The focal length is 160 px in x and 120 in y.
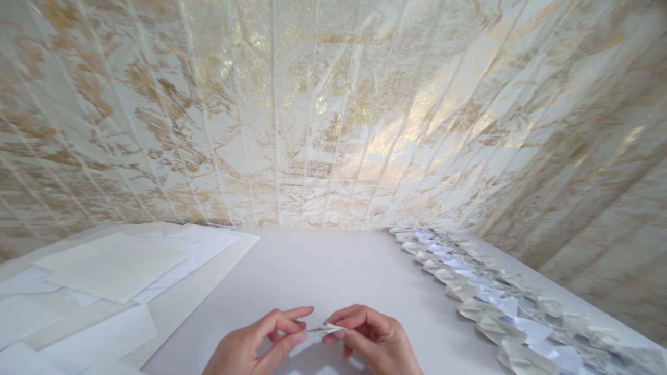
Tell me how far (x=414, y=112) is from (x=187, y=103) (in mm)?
435

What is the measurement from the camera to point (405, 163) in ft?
1.385

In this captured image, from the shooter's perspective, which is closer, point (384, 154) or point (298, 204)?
point (384, 154)

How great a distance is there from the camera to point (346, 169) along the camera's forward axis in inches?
15.84

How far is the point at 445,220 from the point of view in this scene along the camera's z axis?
0.606 metres

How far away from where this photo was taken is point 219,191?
0.407 meters

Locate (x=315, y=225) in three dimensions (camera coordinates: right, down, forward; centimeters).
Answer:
(-5.8, 15.2, 53.1)

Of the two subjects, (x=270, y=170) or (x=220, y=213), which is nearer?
(x=270, y=170)

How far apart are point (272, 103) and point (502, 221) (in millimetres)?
944

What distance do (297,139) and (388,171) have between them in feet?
0.817

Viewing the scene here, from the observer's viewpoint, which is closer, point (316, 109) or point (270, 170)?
point (316, 109)

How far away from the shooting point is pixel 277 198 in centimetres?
43.9

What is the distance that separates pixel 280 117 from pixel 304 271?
43.5 centimetres

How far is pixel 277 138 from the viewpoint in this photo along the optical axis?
345 millimetres

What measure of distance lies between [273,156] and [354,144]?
184mm

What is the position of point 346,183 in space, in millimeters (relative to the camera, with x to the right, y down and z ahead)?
(37, -21, 433)

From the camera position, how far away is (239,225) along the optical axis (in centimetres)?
49.0

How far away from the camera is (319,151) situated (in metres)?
0.368

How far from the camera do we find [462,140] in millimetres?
417

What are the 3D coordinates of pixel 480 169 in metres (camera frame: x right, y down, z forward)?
(0.449, -0.084, 0.499)

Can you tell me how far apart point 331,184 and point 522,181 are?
650 millimetres
